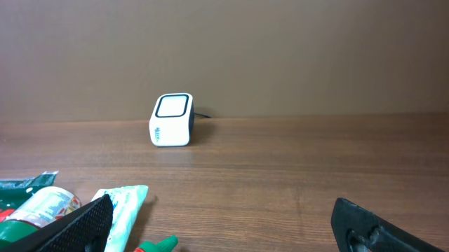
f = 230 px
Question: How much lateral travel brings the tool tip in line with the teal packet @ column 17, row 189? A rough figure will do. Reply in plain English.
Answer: It's 34 cm left.

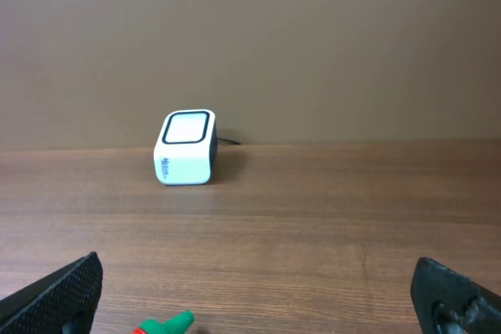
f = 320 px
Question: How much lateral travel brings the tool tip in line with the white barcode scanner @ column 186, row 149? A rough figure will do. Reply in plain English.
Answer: It's 11 cm left.

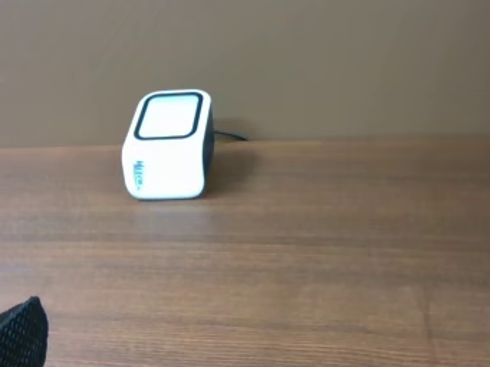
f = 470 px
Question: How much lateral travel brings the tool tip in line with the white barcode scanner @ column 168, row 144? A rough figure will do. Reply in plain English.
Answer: It's 11 cm left.

